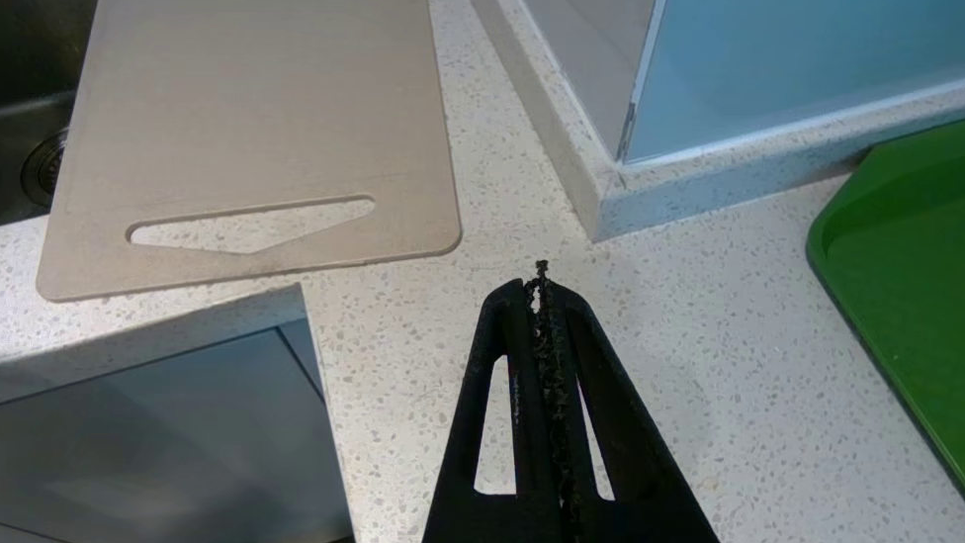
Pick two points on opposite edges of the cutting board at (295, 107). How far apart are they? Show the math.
Actual span ≈ 23.7 cm
Edge pixels: (68, 135), (439, 90)
Span in pixels = √((439 − 68)² + (135 − 90)²) = 374 px
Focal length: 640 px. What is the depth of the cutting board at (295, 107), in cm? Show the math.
Distance from the camera = focal length × actual span / span in pixels = 640 × 23.7 / 374 = 40.6 cm
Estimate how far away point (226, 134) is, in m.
0.393
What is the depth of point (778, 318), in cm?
32.9
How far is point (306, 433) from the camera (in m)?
0.535
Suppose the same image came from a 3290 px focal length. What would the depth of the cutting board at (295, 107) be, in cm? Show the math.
Distance from the camera = focal length × actual span / span in pixels = 3290 × 23.7 / 374 = 208.5 cm
